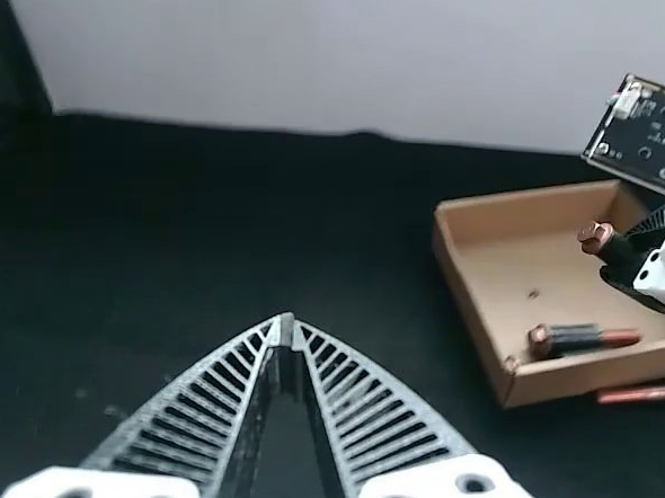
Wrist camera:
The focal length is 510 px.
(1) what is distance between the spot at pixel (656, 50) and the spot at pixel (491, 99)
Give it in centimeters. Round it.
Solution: Close to 14 centimeters.
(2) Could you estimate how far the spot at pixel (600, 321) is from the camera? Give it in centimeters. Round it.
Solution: Roughly 35 centimeters from the viewpoint.
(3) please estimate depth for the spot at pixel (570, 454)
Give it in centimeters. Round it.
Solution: Looks like 29 centimeters.
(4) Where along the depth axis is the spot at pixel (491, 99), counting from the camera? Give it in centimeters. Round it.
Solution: Maybe 49 centimeters.
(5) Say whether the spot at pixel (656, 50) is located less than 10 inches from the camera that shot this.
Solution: No.
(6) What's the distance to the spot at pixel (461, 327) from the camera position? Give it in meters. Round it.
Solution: Roughly 0.35 meters from the viewpoint.
